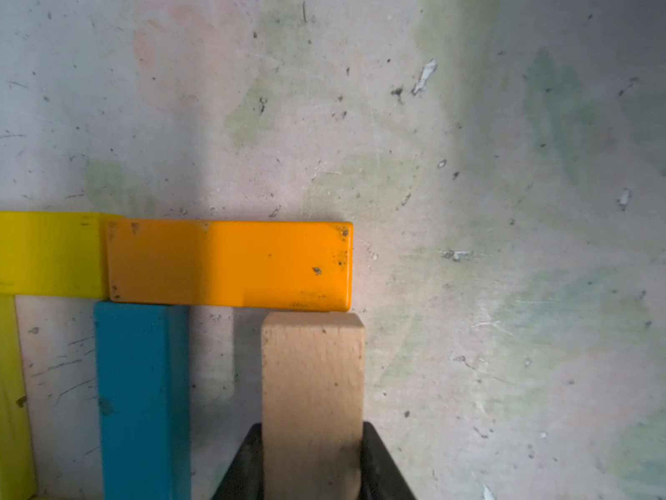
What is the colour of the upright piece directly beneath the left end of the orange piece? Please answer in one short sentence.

The piece is teal blue.

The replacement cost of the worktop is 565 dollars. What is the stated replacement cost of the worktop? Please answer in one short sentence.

The replacement cost is 565 dollars.

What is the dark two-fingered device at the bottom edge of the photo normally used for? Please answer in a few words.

Grasping and holding objects

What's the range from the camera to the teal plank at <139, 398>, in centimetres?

9.4

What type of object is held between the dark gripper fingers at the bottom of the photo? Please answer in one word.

Block

